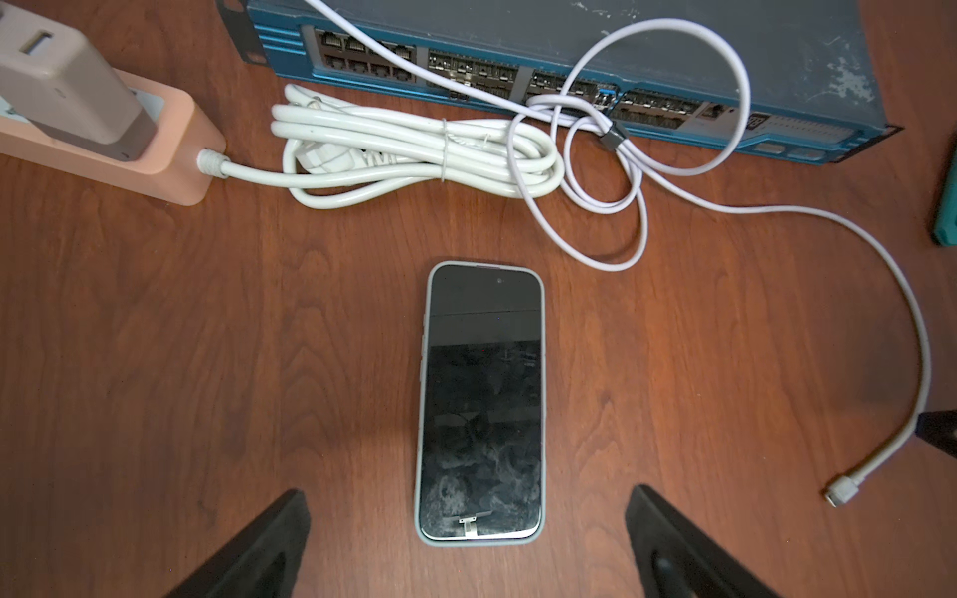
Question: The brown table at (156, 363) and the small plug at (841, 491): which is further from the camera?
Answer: small plug

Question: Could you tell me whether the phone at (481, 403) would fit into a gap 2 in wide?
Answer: No

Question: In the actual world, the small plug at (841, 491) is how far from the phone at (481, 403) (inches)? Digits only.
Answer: 10.3

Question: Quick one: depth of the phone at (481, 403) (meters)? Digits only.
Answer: 0.195

